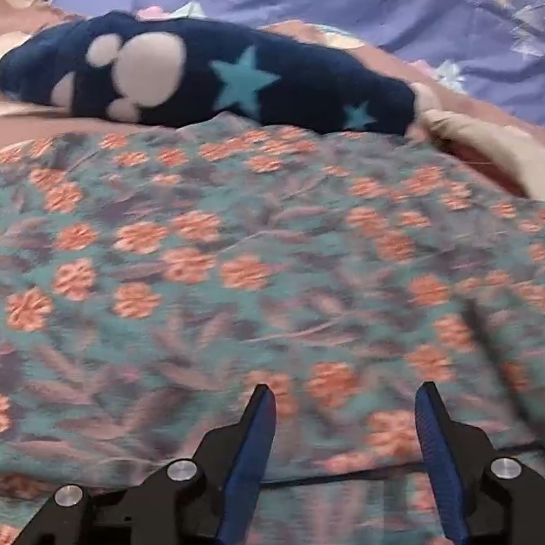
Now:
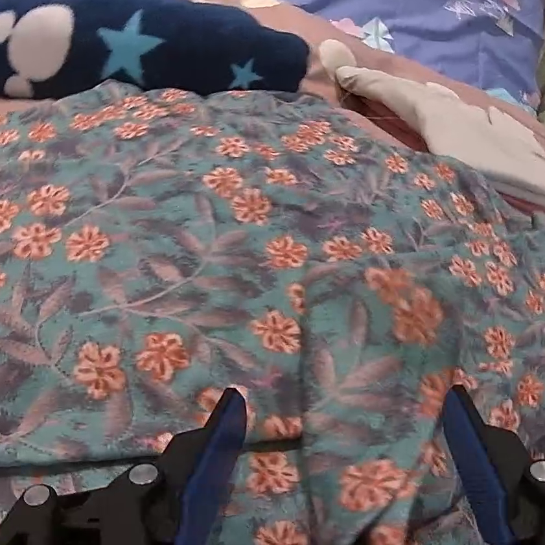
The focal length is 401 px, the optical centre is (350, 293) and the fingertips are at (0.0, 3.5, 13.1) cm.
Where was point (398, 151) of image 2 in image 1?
[503, 197]
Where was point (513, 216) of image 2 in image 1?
out of view
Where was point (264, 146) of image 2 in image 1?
[390, 188]
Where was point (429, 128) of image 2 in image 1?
[527, 174]
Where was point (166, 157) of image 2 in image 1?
[307, 193]
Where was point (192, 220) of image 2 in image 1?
[346, 256]
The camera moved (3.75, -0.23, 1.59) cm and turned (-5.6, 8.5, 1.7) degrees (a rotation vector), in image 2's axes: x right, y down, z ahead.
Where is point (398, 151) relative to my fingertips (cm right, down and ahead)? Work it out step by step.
In image 1: (503, 197)
Lens distortion: too large to triangulate
Depth by eye: about 27.5 cm
Right of the camera: about 3.5 cm
Down from the camera: about -10.3 cm
From the fingertips = (right, down, depth) - fingertips = (3.5, -10.3, 27.5) - (0.0, 3.5, 13.1) = (3.5, -13.8, 14.4) cm
Between the fingers? no
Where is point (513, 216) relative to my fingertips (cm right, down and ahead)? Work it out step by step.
In image 1: out of view, so can't triangulate
Depth by eye: about 28.3 cm
Right of the camera: about 12.4 cm
Down from the camera: about -5.9 cm
From the fingertips = (right, down, depth) - fingertips = (12.4, -5.9, 28.3) - (0.0, 3.5, 13.1) = (12.4, -9.4, 15.2) cm
Between the fingers? no
